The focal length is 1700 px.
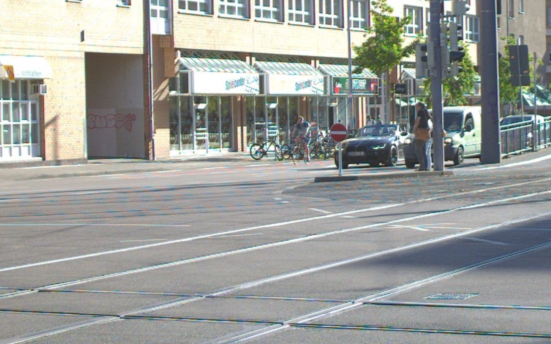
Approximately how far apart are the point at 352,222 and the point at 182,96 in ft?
175

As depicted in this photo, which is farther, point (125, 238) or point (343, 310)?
point (125, 238)

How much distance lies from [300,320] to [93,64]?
54.6 meters

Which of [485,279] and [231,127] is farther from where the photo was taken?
[231,127]

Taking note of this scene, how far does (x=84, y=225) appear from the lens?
66.9 feet

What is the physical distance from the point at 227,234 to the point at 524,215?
470 centimetres

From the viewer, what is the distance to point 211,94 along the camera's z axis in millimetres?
76307

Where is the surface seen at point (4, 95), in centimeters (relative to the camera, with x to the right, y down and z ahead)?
(-950, -265, 6004)

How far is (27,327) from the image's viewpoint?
11436mm

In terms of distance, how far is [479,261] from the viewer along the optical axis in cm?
1582

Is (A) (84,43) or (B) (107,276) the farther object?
(A) (84,43)

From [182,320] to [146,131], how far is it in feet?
196

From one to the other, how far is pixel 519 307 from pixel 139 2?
57552mm

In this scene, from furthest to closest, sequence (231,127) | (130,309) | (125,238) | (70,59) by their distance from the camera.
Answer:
1. (231,127)
2. (70,59)
3. (125,238)
4. (130,309)

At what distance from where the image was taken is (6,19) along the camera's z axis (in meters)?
60.1

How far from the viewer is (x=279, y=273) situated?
1477 centimetres

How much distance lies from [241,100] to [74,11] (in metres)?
16.8

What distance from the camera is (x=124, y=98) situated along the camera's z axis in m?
71.3

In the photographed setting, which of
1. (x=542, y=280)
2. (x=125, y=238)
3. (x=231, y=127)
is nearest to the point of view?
(x=542, y=280)

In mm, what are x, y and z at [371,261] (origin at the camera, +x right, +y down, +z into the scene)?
(899, 827, 15920)

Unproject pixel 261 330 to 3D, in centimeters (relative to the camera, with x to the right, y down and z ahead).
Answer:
(-9, 103, 1124)

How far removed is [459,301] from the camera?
12732 mm

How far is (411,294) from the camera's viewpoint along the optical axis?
13258 mm
